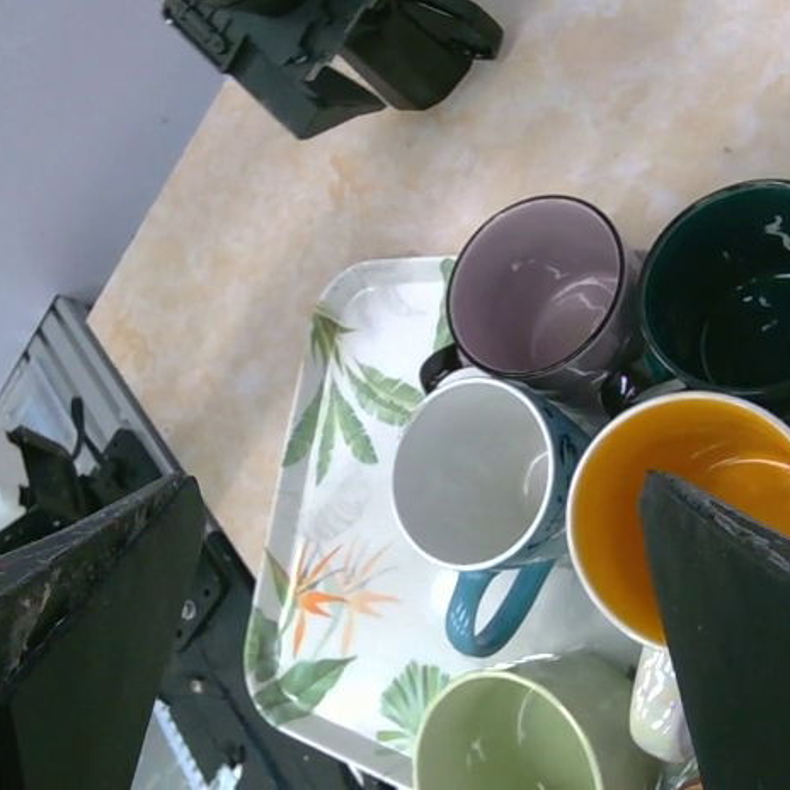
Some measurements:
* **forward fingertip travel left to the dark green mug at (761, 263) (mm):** 181
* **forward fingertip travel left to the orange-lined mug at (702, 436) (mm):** 77
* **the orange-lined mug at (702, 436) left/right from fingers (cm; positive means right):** 9.9
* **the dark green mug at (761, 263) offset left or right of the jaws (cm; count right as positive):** 15.3
